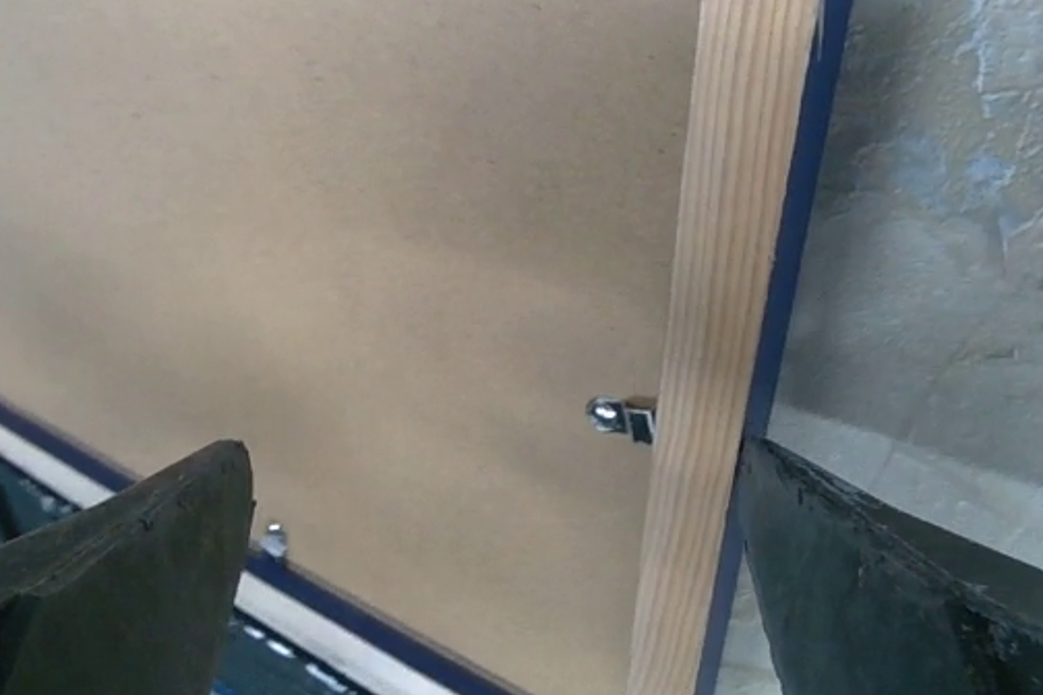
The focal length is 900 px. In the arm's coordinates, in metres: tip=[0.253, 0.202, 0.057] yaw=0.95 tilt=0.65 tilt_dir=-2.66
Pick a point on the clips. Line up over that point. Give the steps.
Clips: pixel (617, 410)
Going straight down, the gripper lands at: (603, 355)
Gap right in the picture: about 0.005 m
Gap up in the picture: about -0.012 m
Picture right, in the arm's axes = (cos(yaw), sin(yaw)) = (cos(0.95), sin(0.95)) = (0.582, 0.813)
Picture up, in the arm's axes = (-sin(yaw), cos(yaw)) = (-0.813, 0.582)
Move = gap right * picture right + gap up * picture up = 0.005 * (0.582, 0.813) + (-0.012) * (-0.813, 0.582) = (0.013, -0.003) m
New position = tip + move = (0.253, 0.202) + (0.013, -0.003) = (0.266, 0.199) m
Distance to move = sqrt(0.013^2 + (-0.003)^2) = 0.013 m
Lined up to begin with (within 0.02 m)? 0.013 < 0.02, so yes
